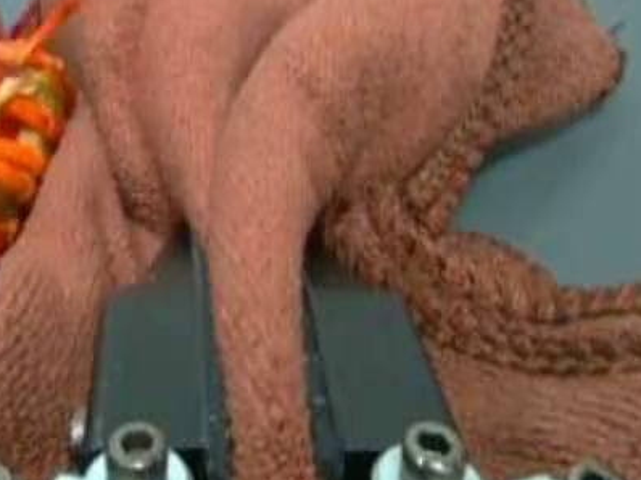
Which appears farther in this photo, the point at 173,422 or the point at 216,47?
the point at 216,47

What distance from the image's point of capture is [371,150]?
0.147 meters

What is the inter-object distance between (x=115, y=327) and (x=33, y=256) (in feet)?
0.089

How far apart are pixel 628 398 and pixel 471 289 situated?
0.028 meters

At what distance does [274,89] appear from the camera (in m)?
0.131

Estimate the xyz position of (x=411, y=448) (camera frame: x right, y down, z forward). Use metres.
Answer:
(0.009, 0.017, 0.088)

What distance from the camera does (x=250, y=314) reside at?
0.350 ft

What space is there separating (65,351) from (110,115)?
39 millimetres

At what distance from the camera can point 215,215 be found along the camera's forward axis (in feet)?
0.393

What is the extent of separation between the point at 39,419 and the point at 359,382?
0.048m

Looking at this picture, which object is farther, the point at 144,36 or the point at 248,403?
the point at 144,36

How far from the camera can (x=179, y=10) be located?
5.84 inches

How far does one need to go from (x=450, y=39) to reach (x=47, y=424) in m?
0.097

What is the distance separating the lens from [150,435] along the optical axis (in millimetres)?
85

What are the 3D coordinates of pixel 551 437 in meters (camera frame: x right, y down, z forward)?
(0.036, 0.024, 0.134)

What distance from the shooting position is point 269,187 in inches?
4.71

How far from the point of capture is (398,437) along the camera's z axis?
3.66 inches

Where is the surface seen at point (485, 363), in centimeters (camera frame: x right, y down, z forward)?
(2.8, 1.6, 14.7)

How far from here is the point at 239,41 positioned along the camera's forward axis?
0.488ft

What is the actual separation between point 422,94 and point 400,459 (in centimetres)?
7.6

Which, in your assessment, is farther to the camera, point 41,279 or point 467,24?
point 467,24
